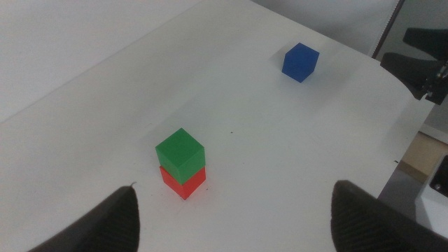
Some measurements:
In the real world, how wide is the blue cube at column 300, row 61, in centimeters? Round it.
About 7 cm.
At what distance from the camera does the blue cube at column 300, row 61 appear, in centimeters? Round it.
About 63 cm.
